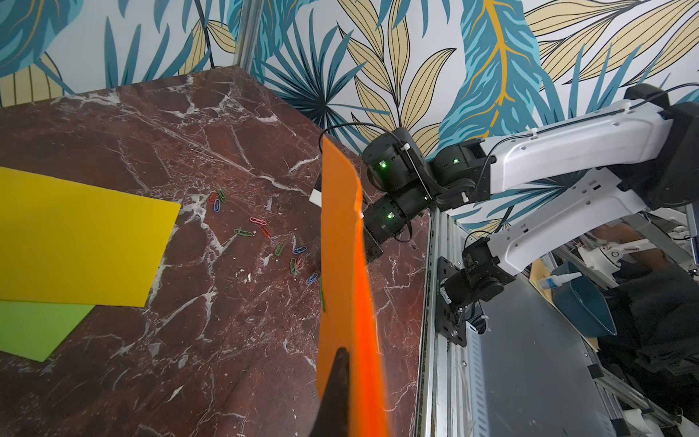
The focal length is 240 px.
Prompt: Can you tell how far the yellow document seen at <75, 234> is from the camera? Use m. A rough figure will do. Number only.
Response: 0.29

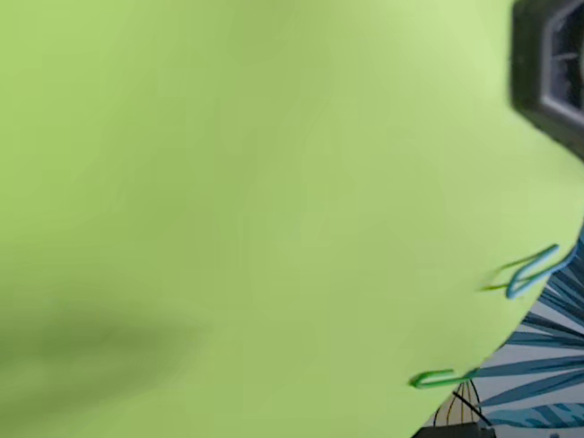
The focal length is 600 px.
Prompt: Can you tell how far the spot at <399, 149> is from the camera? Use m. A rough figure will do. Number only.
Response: 0.10

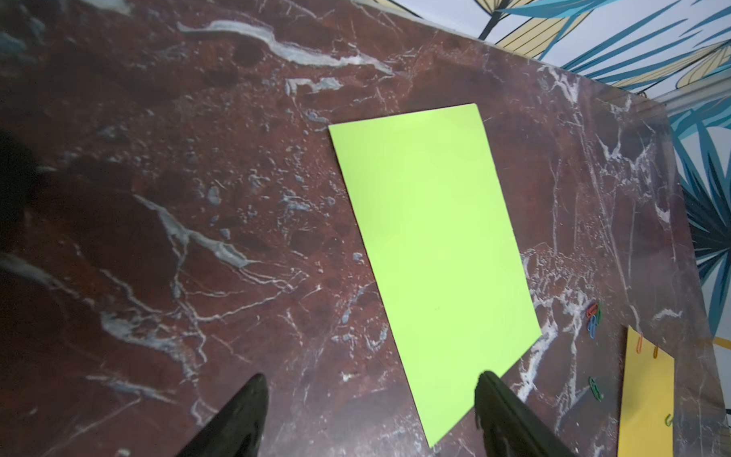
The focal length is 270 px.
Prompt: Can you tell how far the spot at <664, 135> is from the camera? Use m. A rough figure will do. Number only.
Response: 0.49

